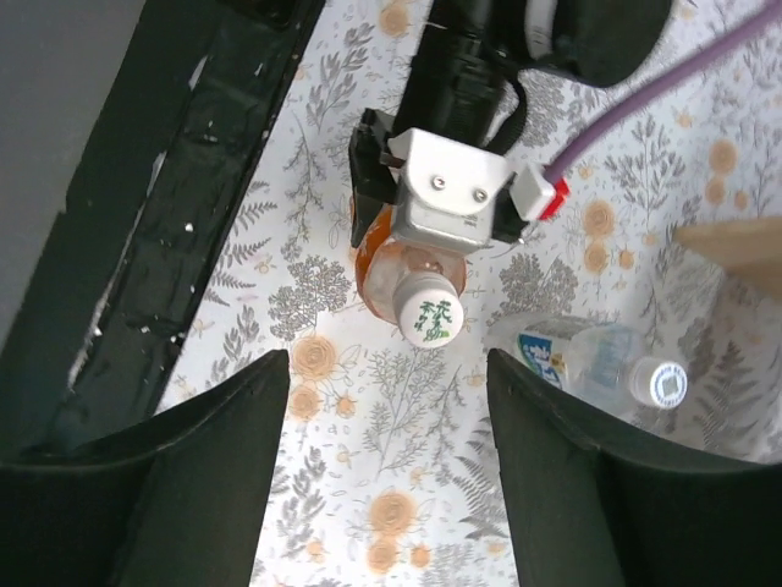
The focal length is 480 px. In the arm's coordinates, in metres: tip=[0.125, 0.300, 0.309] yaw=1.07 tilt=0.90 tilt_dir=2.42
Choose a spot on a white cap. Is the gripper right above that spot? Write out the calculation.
White cap: pixel (428, 306)
Where the gripper would land: (307, 318)
Offset right in the image ≈ 0.033 m
Offset up in the image ≈ 0.016 m
Image right, in the arm's axes = (cos(yaw), sin(yaw)) = (cos(1.07), sin(1.07)) = (0.480, 0.877)
Image up, in the arm's axes = (-sin(yaw), cos(yaw)) = (-0.877, 0.480)
Move = offset right × image right + offset up × image up = 0.033 × (0.480, 0.877) + 0.016 × (-0.877, 0.480) = (0.002, 0.037) m
Goal = tip + move = (0.125, 0.300) + (0.002, 0.037) = (0.127, 0.337) m
Distance to move = √(0.002² + 0.037²) = 0.037 m
Lined up (within 0.02 m)? 0.037 ≥ 0.02, so no
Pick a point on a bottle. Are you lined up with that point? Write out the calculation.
Bottle: pixel (604, 363)
Where the gripper would land: (307, 318)
Offset right in the image ≈ 0.190 m
Offset up in the image ≈ -0.027 m
Image right, in the arm's axes = (cos(yaw), sin(yaw)) = (cos(1.07), sin(1.07)) = (0.480, 0.877)
Image up, in the arm's axes = (-sin(yaw), cos(yaw)) = (-0.877, 0.480)
Move = offset right × image right + offset up × image up = 0.190 × (0.480, 0.877) + (-0.027) × (-0.877, 0.480) = (0.115, 0.154) m
Goal = tip + move = (0.125, 0.300) + (0.115, 0.154) = (0.240, 0.454) m
Distance to move = √(0.115² + 0.154²) = 0.192 m
Lined up (within 0.02 m)? 0.192 ≥ 0.02, so no
